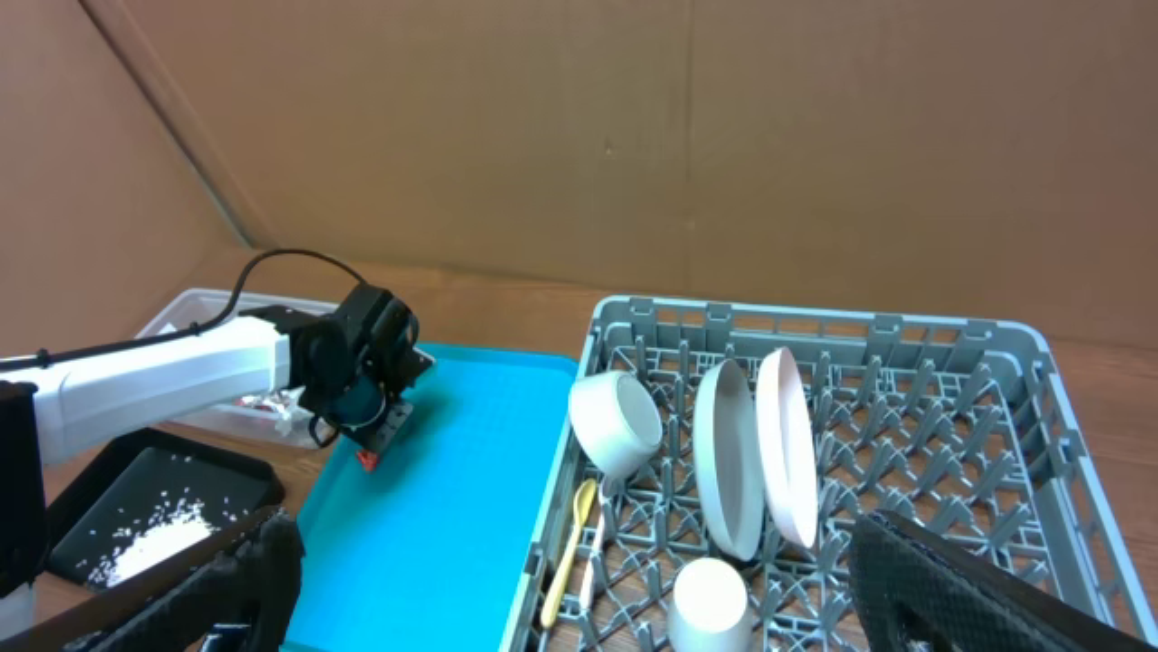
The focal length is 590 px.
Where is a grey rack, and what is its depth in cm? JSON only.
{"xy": [950, 446], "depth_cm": 63.6}
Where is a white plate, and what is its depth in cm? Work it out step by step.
Position in the image: (789, 515)
Opposite edges: (776, 352), (797, 541)
Apparent size = √((797 − 776)² + (541 − 352)²) = 190 px
Real size ≈ 16.2 cm
Distance = focal length × real size / apparent size = 590 × 16.2 / 190 = 50.3 cm
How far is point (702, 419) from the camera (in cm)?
49.1
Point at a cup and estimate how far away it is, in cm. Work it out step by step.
Position in the image: (617, 424)
Opposite edges: (593, 376), (639, 467)
Apparent size = √((639 − 593)² + (467 − 376)²) = 102 px
Real size ≈ 10.3 cm
Distance = focal length × real size / apparent size = 590 × 10.3 / 102 = 59.6 cm
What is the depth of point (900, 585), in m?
0.081
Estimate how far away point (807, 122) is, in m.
0.626
